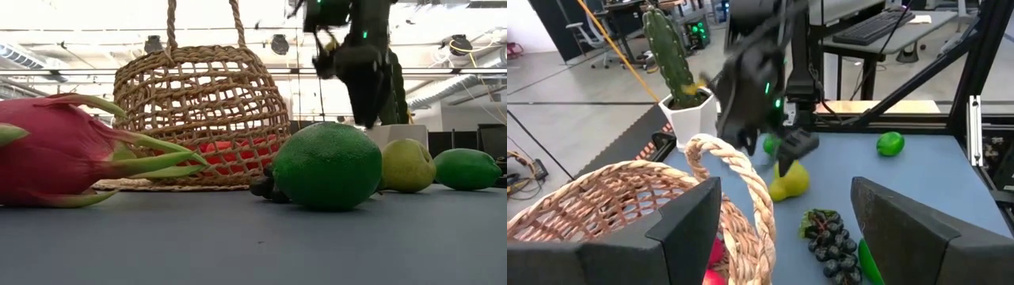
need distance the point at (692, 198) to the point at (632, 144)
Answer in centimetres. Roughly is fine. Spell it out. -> Two hundred fifty-seven centimetres.
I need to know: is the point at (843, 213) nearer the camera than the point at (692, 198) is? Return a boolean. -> False
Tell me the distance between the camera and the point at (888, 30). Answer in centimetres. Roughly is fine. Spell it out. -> One hundred twenty-eight centimetres.
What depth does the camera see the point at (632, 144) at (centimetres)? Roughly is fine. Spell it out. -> Two hundred thirty-six centimetres.
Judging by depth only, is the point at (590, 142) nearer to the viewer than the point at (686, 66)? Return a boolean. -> False
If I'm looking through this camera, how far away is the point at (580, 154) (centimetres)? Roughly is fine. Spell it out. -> Two hundred thirty-seven centimetres.
